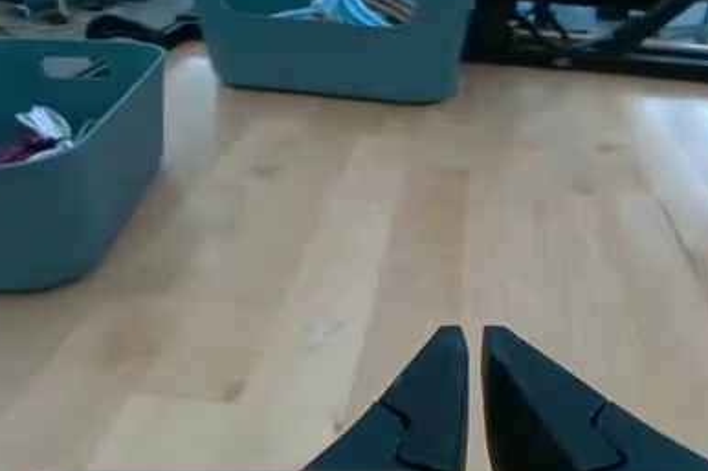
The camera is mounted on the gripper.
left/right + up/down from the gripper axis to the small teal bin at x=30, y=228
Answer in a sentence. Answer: The gripper should go 20 centimetres left and 4 centimetres down.
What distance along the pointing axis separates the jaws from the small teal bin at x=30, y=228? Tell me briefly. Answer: Roughly 18 centimetres ahead of the tips.
